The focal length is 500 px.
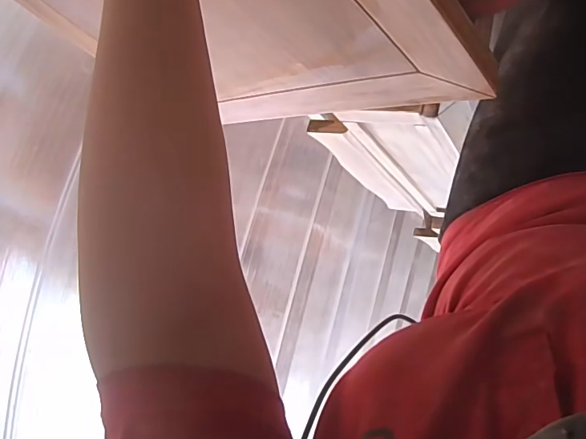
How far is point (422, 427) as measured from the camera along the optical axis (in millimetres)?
190

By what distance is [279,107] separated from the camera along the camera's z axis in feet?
1.61

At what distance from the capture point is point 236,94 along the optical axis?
1.597 feet

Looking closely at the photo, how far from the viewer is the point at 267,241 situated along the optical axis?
3.598ft

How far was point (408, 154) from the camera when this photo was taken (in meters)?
0.83

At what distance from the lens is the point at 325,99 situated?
43.6 cm

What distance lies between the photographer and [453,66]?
0.32 meters

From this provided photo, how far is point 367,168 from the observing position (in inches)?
35.91

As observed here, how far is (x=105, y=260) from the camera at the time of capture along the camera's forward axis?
21.2cm

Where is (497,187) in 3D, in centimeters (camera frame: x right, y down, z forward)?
(20.6, -3.0, 46.9)
